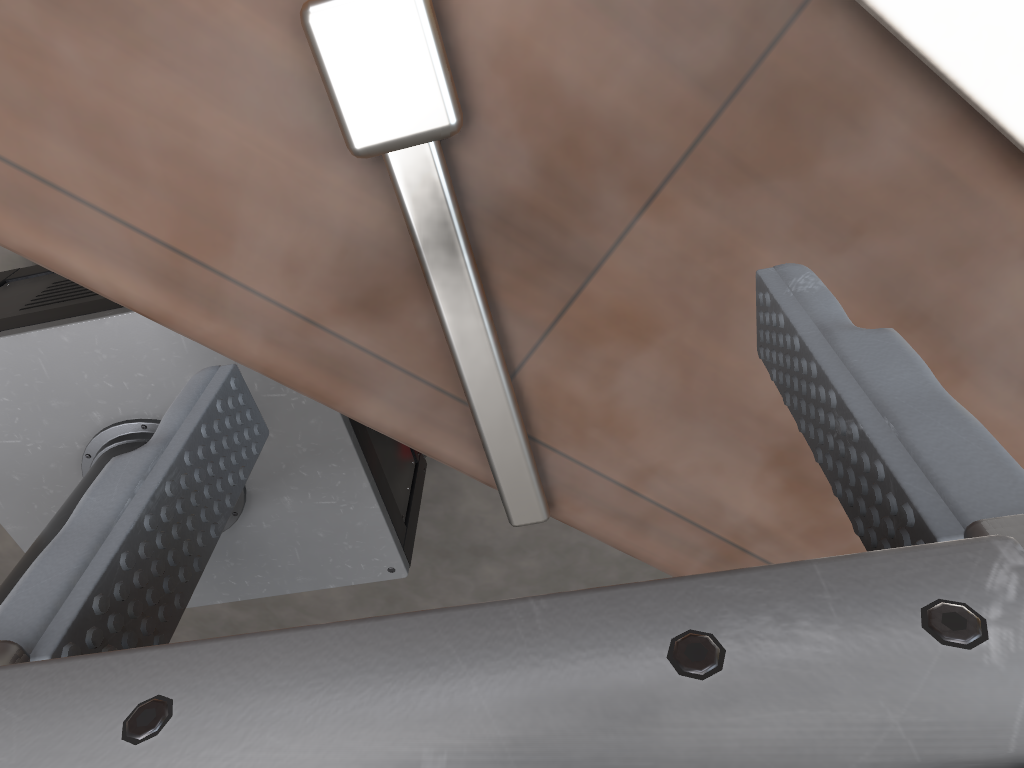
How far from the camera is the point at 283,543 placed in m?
0.950

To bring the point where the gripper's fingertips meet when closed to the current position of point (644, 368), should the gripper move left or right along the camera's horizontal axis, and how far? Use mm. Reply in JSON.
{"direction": "right", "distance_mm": 42}

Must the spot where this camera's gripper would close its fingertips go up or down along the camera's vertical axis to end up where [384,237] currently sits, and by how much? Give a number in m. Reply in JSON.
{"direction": "up", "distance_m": 0.031}

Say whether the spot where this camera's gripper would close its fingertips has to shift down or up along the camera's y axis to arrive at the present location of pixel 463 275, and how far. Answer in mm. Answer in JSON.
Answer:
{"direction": "up", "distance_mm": 22}

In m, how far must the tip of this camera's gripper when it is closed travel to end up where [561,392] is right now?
0.056

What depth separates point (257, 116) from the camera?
16.4 cm

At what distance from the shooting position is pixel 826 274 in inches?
7.30

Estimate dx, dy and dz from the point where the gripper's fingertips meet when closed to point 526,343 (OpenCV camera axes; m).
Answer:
(0.008, -0.005, 0.043)

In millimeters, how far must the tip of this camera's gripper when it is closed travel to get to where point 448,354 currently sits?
48

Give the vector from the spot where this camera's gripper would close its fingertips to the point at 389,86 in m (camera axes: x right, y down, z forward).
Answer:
(-0.023, -0.058, -0.001)

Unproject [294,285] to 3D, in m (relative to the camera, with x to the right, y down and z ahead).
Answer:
(-0.058, -0.026, 0.188)

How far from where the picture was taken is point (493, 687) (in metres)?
0.061

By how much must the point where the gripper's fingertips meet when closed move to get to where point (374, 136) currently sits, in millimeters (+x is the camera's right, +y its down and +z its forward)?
(-27, -49, 5)

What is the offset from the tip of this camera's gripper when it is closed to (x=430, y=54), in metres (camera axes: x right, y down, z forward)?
(-0.013, -0.064, -0.005)

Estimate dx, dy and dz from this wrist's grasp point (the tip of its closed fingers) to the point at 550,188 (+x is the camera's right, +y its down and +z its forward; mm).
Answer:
(13, -42, 19)

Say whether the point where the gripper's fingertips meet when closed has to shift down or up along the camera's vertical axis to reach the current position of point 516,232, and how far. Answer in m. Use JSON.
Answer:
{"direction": "up", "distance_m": 0.032}

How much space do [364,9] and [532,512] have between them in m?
0.147

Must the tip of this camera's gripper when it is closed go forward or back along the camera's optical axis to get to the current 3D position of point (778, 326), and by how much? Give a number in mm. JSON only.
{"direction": "back", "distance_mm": 25}

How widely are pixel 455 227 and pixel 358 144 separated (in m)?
0.029
